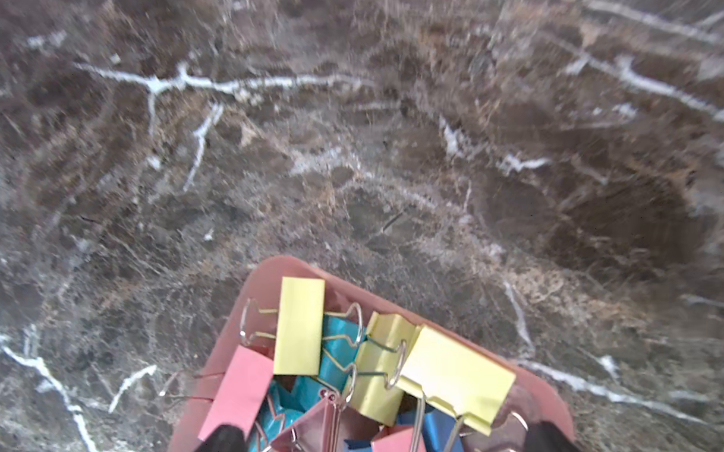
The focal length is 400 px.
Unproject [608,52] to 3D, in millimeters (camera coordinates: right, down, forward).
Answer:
(164, -107, 256)

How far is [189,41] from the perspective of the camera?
0.351 meters

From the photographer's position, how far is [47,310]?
0.315 metres

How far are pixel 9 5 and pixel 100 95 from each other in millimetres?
185

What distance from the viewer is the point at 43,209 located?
34.2cm

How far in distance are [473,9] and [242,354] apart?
0.270 metres

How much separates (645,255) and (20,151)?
49.2 centimetres

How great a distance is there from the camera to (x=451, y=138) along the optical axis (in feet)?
0.879

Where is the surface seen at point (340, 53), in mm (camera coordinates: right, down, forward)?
(-16, -125, 308)

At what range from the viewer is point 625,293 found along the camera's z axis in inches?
8.61

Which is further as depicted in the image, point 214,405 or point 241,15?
point 241,15

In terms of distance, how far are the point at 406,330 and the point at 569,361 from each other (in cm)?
9.2

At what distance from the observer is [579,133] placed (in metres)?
0.247

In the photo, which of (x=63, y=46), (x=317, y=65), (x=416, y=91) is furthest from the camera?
(x=63, y=46)

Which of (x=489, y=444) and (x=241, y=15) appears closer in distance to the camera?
(x=489, y=444)

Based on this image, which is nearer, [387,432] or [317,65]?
[387,432]

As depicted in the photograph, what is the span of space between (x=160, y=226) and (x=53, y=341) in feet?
0.360

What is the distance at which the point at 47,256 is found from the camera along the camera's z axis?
0.328 m

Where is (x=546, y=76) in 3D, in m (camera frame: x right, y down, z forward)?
(0.125, -0.094, 0.262)

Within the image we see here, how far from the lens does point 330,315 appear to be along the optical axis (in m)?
0.235

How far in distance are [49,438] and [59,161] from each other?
0.203 m

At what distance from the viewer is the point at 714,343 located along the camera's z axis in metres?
0.202

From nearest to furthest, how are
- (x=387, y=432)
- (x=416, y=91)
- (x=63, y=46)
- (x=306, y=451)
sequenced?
1. (x=387, y=432)
2. (x=306, y=451)
3. (x=416, y=91)
4. (x=63, y=46)
